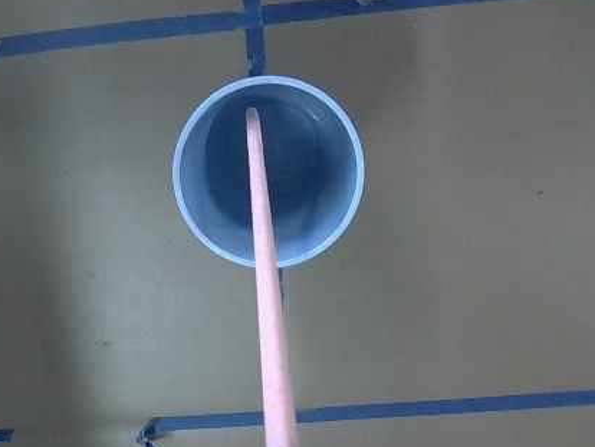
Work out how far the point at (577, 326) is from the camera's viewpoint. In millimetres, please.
It's 406 mm away.
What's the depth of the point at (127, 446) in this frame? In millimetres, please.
The depth is 418 mm.
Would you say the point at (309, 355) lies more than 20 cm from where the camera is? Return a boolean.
True
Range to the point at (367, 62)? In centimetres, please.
About 36.7 cm.
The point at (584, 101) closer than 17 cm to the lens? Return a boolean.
False
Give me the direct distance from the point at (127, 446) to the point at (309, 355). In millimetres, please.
134 mm
